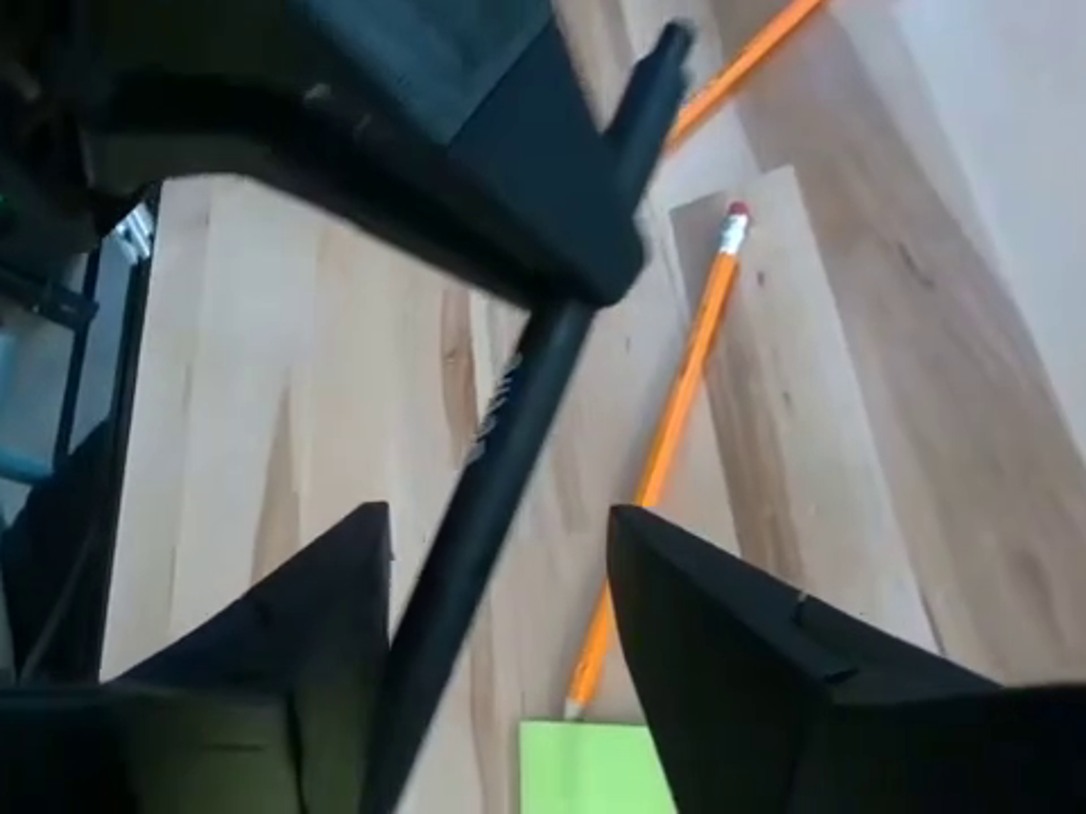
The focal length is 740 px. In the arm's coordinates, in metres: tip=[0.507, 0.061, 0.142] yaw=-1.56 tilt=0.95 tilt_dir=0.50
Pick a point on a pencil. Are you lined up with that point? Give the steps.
Pencil: at (734, 229)
Where the gripper would land if it went straight down: (511, 533)
Offset right in the picture ≈ 0.022 m
Offset up in the picture ≈ 0.137 m
Picture right, in the arm's axes = (cos(yaw), sin(yaw)) = (cos(-1.56), sin(-1.56)) = (0.011, -1.000)
Picture up, in the arm's axes = (-sin(yaw), cos(yaw)) = (1.000, 0.011)
Move = offset right × picture right + offset up × picture up = 0.022 × (0.011, -1.000) + 0.137 × (1.000, 0.011) = (0.137, -0.020) m
Target = tip + move = (0.507, 0.061) + (0.137, -0.020) = (0.644, 0.041) m
Distance to move = √(0.137² + (-0.020)²) = 0.138 m
Lined up (within 0.02 m)? 0.138 ≥ 0.02, so no
